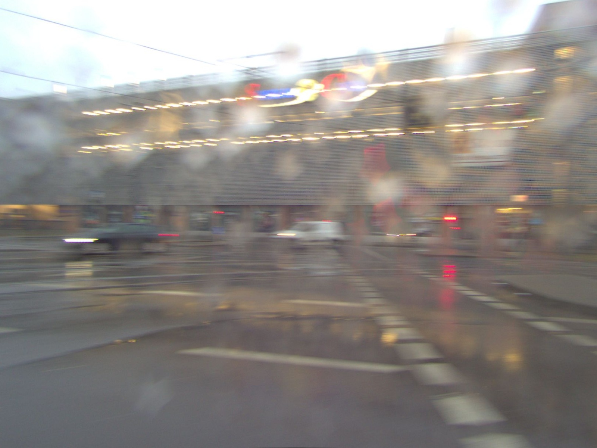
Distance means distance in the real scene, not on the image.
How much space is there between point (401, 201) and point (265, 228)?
19.0 meters

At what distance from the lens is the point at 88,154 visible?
62.4m

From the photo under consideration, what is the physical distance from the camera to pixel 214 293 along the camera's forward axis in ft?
86.1

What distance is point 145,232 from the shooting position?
18.0 m

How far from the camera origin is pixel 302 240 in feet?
80.8

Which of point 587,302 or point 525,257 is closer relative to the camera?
point 587,302

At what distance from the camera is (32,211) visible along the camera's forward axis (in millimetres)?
70216

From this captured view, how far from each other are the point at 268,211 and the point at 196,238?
2617 centimetres

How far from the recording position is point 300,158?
165ft

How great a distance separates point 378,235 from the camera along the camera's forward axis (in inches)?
1870

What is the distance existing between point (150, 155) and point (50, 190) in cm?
2159

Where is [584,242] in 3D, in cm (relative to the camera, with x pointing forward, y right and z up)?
(3994, 3107, -196)

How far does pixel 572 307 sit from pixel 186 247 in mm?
23160

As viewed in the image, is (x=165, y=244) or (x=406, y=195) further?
(x=406, y=195)

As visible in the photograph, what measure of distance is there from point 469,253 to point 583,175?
30.1m

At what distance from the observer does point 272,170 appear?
51835 mm

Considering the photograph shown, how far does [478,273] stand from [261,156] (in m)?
43.3

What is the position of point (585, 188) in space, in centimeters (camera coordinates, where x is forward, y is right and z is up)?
(4318, 3371, 402)

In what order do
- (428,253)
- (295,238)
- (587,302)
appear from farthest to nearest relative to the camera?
(295,238) → (428,253) → (587,302)

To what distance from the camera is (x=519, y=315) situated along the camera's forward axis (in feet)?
67.7

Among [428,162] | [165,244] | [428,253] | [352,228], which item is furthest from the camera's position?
[352,228]

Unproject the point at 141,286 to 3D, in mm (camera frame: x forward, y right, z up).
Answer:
(8000, -3414, -1312)

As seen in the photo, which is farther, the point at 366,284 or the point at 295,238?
the point at 295,238
